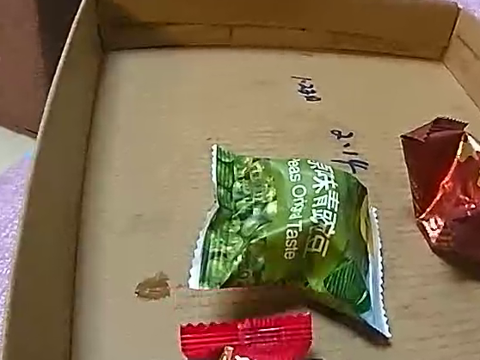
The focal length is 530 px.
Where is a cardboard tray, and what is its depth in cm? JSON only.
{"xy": [174, 67], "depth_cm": 24.8}
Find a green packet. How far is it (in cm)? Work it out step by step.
Pixel: (293, 222)
Edges: (290, 286), (321, 162)
Apparent span = √((321 - 290)² + (286 - 162)²) = 128 px
True span ≈ 3.8 cm
Distance from the camera = focal length × true span / apparent span = 530 × 3.8 / 128 = 15.7 cm
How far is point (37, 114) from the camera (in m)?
1.367
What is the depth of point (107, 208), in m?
0.182
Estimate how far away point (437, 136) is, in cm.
17.2
